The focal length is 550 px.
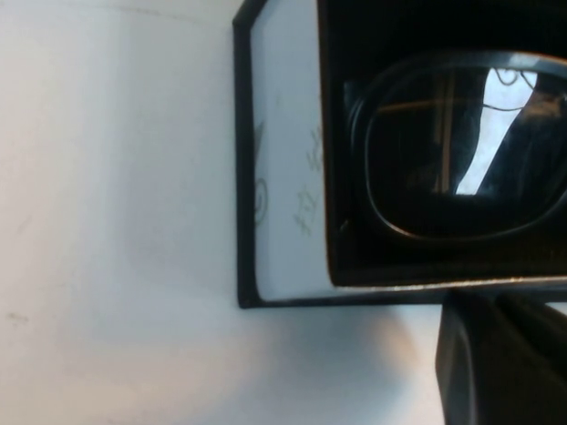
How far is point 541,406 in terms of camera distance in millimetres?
68

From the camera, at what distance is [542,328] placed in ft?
0.304

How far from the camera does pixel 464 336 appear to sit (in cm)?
9.2

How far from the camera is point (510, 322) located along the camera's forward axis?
96 millimetres

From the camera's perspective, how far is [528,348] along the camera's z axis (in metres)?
0.086

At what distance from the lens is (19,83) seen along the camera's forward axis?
120 mm

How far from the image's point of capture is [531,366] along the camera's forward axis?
0.264ft

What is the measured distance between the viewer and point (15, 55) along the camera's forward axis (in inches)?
4.72

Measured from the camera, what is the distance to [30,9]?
0.124 meters
